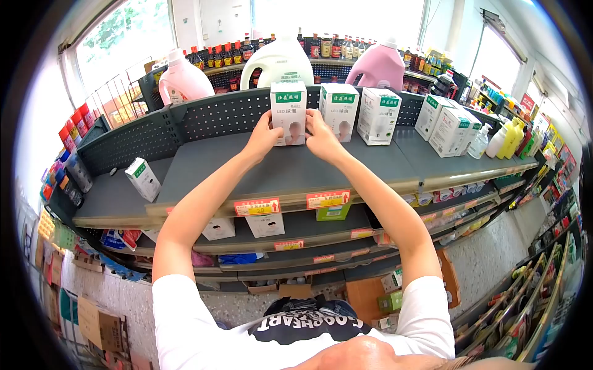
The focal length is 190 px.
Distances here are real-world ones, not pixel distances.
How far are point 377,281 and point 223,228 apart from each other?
0.99 m

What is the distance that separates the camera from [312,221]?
0.64 m

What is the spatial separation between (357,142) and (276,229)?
358mm

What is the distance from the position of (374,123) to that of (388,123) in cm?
4.4

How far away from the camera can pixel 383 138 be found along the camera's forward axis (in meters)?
0.51

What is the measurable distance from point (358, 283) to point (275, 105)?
3.443 feet

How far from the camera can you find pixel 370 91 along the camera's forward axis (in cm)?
43.4

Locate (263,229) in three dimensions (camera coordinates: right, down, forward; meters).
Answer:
(-0.126, 0.124, 0.549)

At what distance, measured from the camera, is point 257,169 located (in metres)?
0.47

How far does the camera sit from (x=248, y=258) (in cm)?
76.6

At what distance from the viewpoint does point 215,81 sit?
1.49m

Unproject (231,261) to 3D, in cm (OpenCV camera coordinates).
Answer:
(-32.8, 32.7, 75.9)

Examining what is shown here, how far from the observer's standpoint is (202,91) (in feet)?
1.63

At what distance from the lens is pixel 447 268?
64.9 centimetres

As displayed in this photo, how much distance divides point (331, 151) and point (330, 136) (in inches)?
1.32

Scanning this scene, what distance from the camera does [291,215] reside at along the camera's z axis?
618 millimetres

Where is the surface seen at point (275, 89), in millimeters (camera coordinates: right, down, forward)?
(-66, -220, 380)
